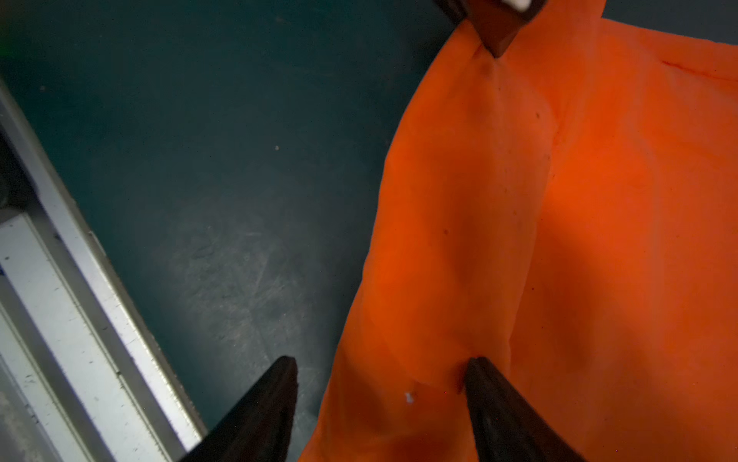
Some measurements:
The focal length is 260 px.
[request] Give the depth of the spot at (274, 76) relative to the camera. A rough figure will do. Answer in a sentence.
[reply] The depth is 17 cm.
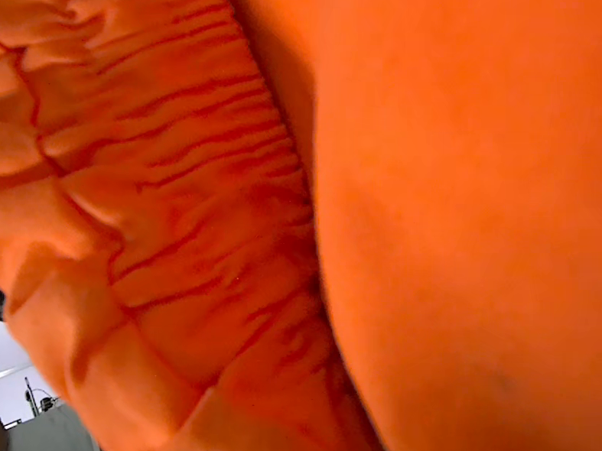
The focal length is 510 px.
[request] Give the depth of the spot at (270, 342) relative to the camera. A rough figure will do. Answer in a sentence.
[reply] The depth is 9 cm.
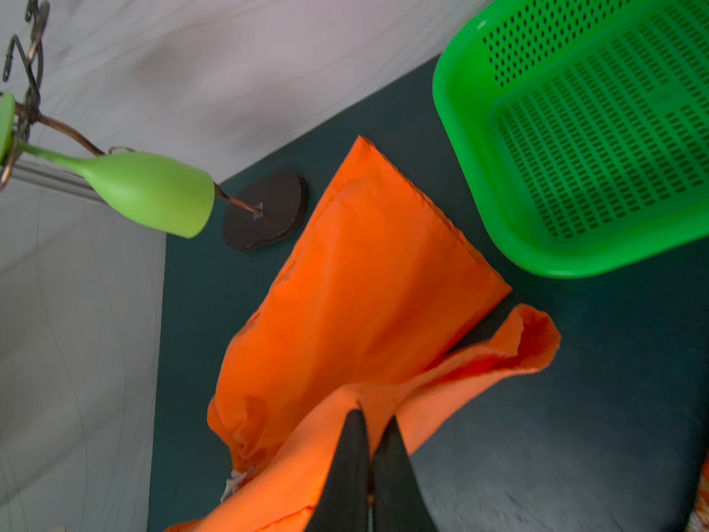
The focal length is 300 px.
[request] Give the depth of the spot at (40, 181) relative to the camera. A rough figure will do. Answer in a sentence.
[reply] The depth is 62 cm.
